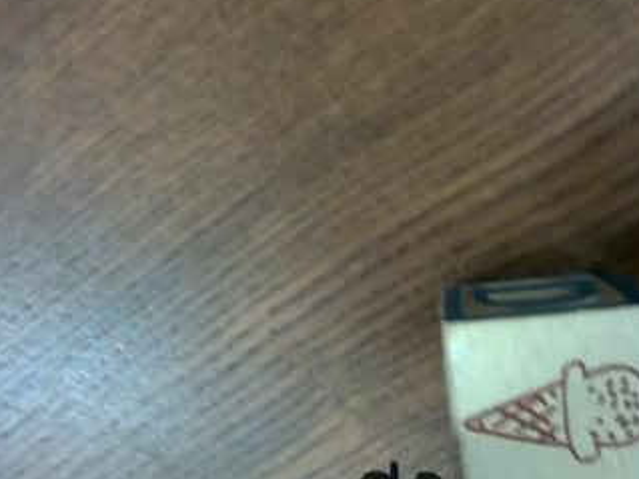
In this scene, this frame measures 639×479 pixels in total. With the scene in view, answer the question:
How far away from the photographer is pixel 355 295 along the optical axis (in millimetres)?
118

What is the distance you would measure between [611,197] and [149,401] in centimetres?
9.4

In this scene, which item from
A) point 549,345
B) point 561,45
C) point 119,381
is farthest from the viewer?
point 119,381

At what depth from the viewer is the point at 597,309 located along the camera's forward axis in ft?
0.265

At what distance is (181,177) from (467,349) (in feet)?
0.208

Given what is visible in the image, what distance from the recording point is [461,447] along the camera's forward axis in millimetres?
86

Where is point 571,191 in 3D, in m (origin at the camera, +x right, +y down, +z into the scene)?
(0.043, -0.008, 0.107)

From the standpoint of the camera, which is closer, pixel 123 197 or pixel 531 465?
pixel 531 465

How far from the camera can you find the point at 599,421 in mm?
82

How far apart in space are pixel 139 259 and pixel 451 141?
6.1 centimetres

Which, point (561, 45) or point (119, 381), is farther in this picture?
point (119, 381)

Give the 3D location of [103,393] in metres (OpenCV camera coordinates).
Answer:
(-0.041, 0.030, 0.130)

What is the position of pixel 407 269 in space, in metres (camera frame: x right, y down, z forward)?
(0.016, 0.005, 0.115)

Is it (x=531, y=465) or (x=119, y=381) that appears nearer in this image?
(x=531, y=465)

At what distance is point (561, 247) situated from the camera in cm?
10.9

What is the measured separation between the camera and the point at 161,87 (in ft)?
0.394

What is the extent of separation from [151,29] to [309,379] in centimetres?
6.8

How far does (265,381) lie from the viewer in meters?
0.123

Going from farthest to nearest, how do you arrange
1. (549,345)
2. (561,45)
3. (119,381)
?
1. (119,381)
2. (561,45)
3. (549,345)

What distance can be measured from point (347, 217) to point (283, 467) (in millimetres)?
50

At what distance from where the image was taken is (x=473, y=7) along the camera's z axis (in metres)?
0.107

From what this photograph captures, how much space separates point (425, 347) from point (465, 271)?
0.052 ft

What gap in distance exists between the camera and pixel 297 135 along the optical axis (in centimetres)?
11.6
